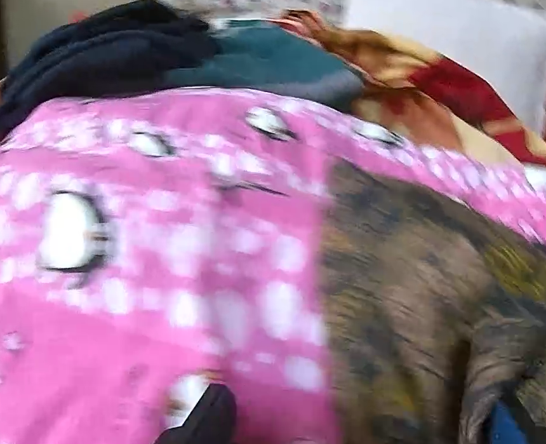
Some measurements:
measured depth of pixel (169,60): 39.1 centimeters
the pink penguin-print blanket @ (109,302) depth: 16.6 centimeters
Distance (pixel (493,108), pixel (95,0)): 123.6 centimeters
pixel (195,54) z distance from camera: 42.6 centimeters
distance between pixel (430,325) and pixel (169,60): 38.1 centimeters
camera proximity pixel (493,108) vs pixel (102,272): pixel (102,272)
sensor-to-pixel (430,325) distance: 12.5 centimeters
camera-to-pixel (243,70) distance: 43.4 centimeters
